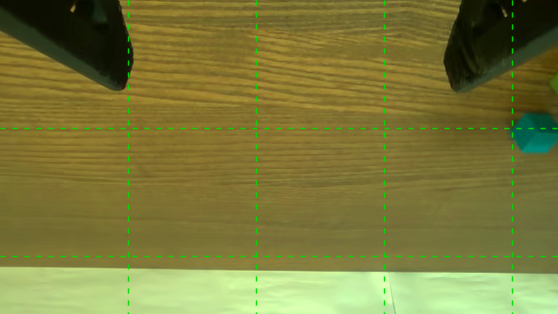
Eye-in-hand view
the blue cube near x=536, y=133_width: 0.04 m
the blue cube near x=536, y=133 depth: 0.30 m
